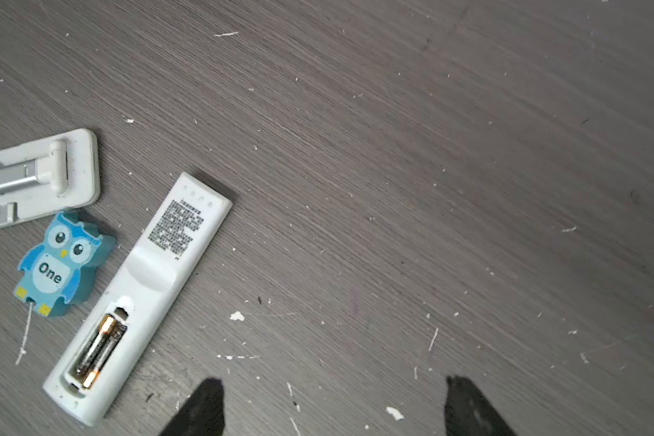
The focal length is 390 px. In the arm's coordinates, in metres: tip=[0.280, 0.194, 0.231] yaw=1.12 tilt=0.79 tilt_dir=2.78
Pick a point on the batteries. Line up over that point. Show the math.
Batteries: at (99, 351)
Where the gripper would land: (357, 339)
Offset right in the picture ≈ -0.191 m
Offset up in the picture ≈ -0.007 m
Picture right, in the arm's axes = (cos(yaw), sin(yaw)) = (cos(1.12), sin(1.12)) = (0.436, 0.900)
Picture up, in the arm's axes = (-sin(yaw), cos(yaw)) = (-0.900, 0.436)
Move = offset right × picture right + offset up × picture up = -0.191 × (0.436, 0.900) + (-0.007) × (-0.900, 0.436) = (-0.077, -0.175) m
Target = tip + move = (0.280, 0.194) + (-0.077, -0.175) = (0.203, 0.019) m
Distance to move = √((-0.077)² + (-0.175)²) = 0.191 m
Lined up already (within 0.02 m)? 0.191 ≥ 0.02, so no
